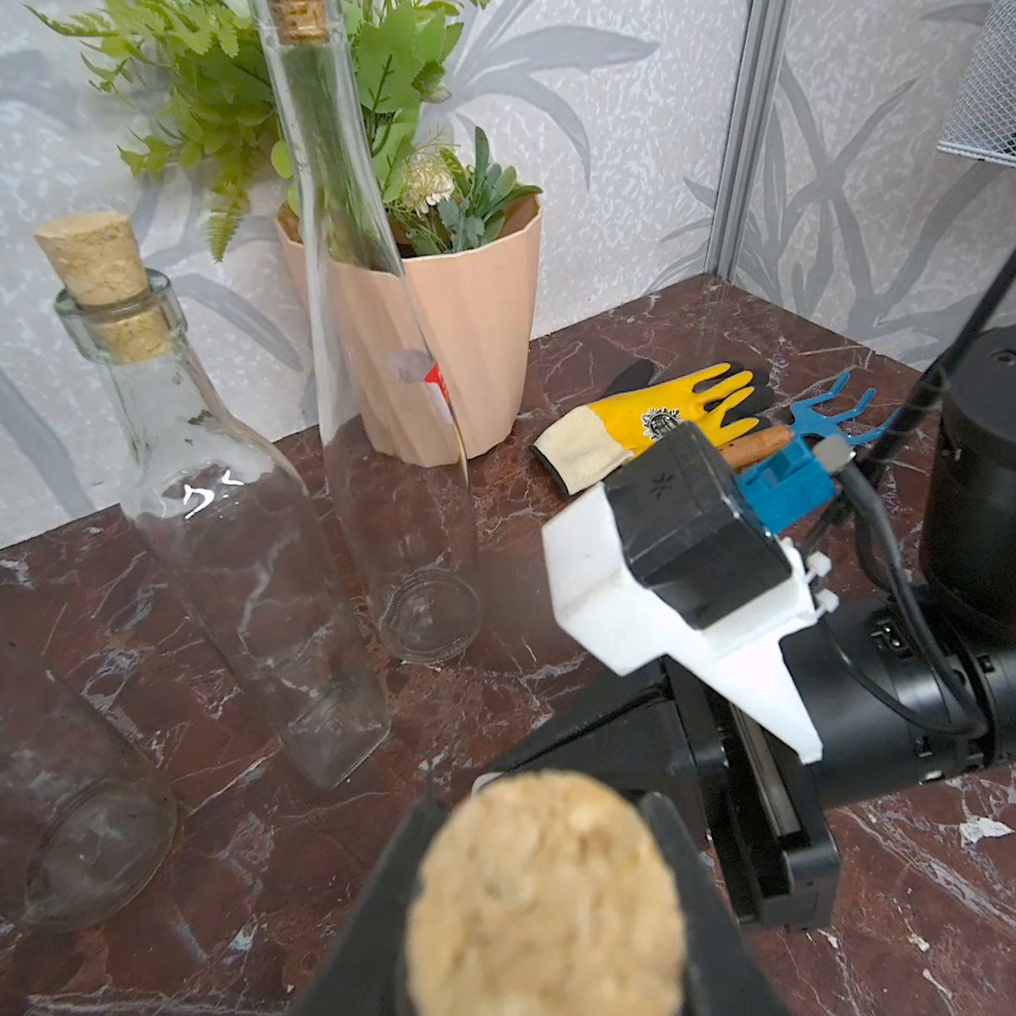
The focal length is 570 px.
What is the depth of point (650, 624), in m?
0.124
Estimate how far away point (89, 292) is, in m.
0.158
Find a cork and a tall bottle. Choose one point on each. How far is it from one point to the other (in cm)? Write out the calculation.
Cork: pixel (544, 922), depth ≈ 6.2 cm
Tall bottle: pixel (392, 446), depth ≈ 27.0 cm
Offset in the image plane ≈ 9.9 cm
Depth offset = 27.0 - 6.2 = 20.8 cm
Total distance = √(offset in the image plane² + depth offset²) = √(9.9² + 20.8²) = 23.0 cm
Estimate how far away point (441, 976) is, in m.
0.060
